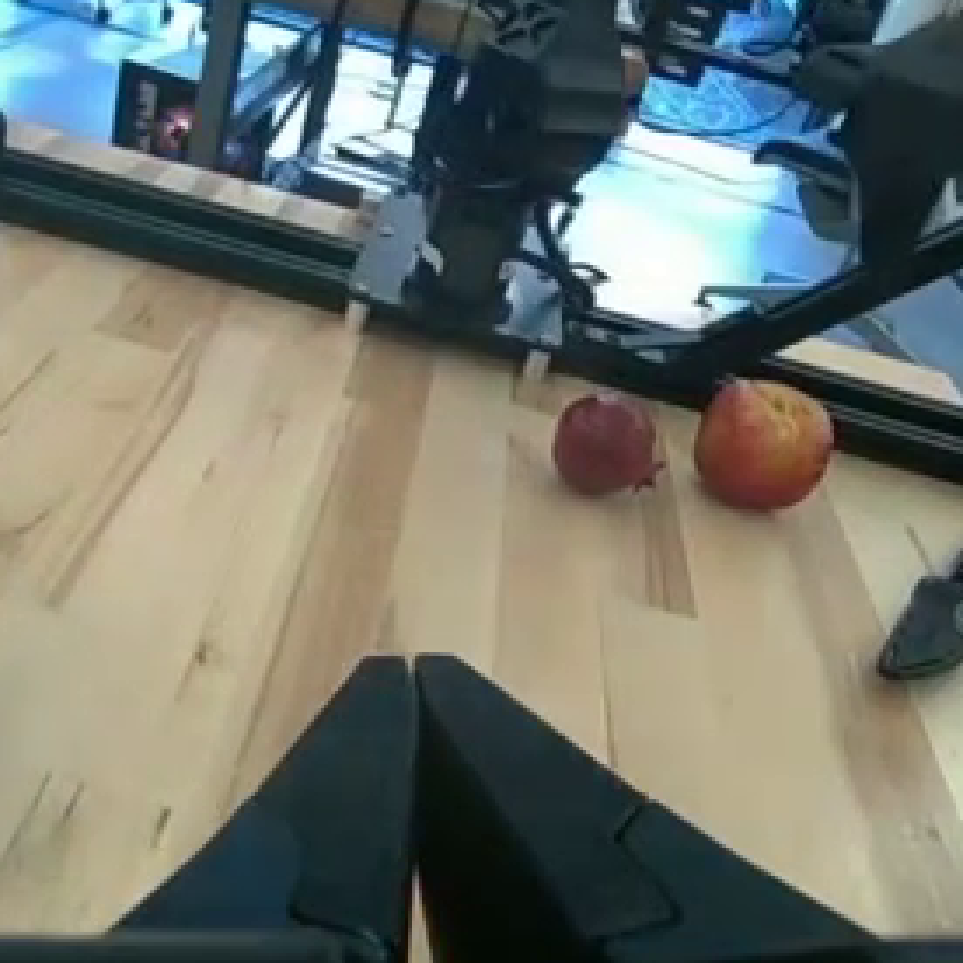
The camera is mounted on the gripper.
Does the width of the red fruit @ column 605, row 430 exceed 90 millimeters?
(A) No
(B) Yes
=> (A) No
